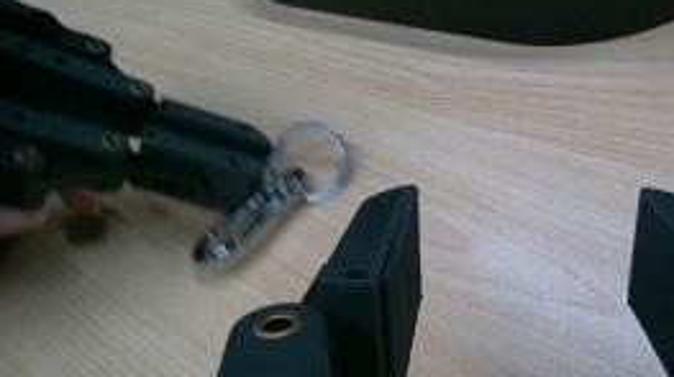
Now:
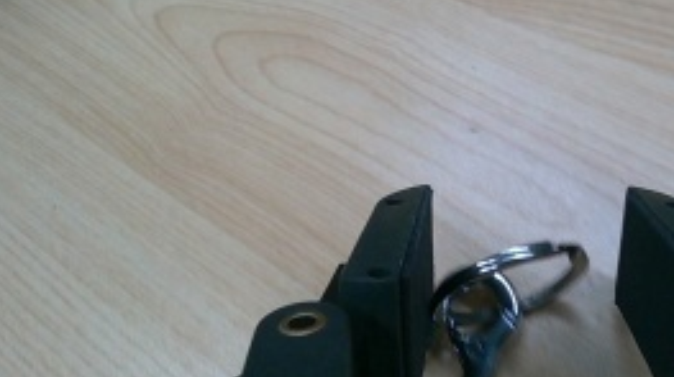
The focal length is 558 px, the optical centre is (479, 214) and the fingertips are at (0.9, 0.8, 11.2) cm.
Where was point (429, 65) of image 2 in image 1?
[378, 149]
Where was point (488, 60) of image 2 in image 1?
[419, 142]
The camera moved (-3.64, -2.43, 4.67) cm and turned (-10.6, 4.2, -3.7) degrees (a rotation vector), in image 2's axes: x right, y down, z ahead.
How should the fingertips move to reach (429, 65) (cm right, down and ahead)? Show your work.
Same point in image 1: (378, 149)
Lens distortion: small
Without the rotation = (378, 149) rotated by (10.6, -4.2, 3.7) degrees = (338, 31)
Shift in x = 338 − 429 = -91 px
Pixels from centre = 338 − 479 = -141 px
Depth = (focal length × move right − pixels from centre × move ahead) / shift = (558 × (-3.64) − (-141) × 4.67) / (-91) = (-2031.12 − (-658.47)) / (-91) = -1372.65 / (-91) = 15.1 cm
Right of the camera = (x − centre x) × depth / focal length = (429 − 479) × 15.1 / 558 = -1.4 cm
Down from the camera = (y − centre y) × depth / focal length = (65 − 214) × 15.1 / 558 = -4.0 cm
Offset = (right, down, depth) − fingertips = (-1.4, -4.0, 15.1) − (0.9, 0.8, 11.2) = (-2.3, -4.8, 3.9) cm
Between the fingers? no
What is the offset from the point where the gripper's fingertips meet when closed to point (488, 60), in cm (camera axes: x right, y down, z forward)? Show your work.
Same point in image 1: (419, 142)
Lens distortion: small
Without the rotation = (419, 142) rotated by (10.6, -4.2, 3.7) degrees = (382, 26)
Shift in x = 382 − 488 = -106 px
Pixels from centre = 382 − 479 = -97 px
Depth = (focal length × move right − pixels from centre × move ahead) / shift = (558 × (-3.64) − (-97) × 4.67) / (-106) = (-2031.12 − (-452.99)) / (-106) = -1578.13 / (-106) = 14.9 cm
Right of the camera = (x − centre x) × depth / focal length = (488 − 479) × 14.9 / 558 = 0.2 cm
Down from the camera = (y − centre y) × depth / focal length = (60 − 214) × 14.9 / 558 = -4.1 cm
Offset = (right, down, depth) − fingertips = (0.2, -4.1, 14.9) − (0.9, 0.8, 11.2) = (-0.7, -4.9, 3.7) cm
Between the fingers? no
